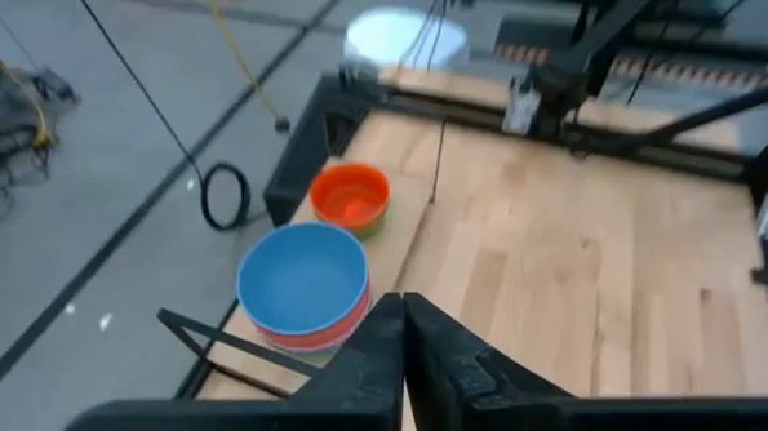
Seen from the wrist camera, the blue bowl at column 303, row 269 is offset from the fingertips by 9.5 cm left.
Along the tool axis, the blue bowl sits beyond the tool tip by 39.7 cm.
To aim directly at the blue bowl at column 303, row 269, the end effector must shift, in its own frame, down.
